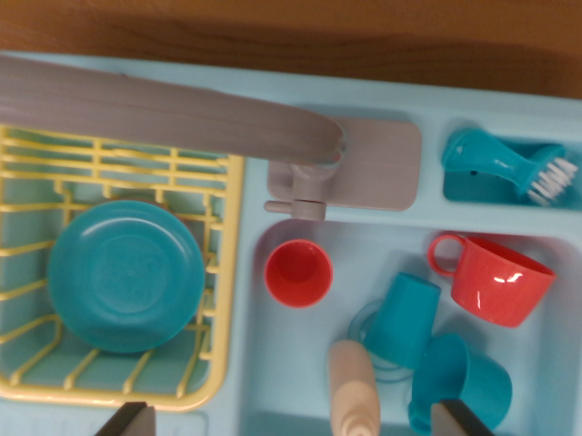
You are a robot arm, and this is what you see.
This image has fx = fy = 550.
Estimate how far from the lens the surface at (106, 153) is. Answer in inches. 13.6 inches.
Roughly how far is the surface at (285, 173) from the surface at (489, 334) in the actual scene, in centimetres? 19.5 centimetres.
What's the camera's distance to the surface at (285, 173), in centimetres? 29.8 centimetres.
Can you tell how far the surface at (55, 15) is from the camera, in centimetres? 40.4 centimetres.
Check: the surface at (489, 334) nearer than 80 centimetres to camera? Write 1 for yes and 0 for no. 1
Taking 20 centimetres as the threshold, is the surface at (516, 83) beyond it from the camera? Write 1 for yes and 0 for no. 1
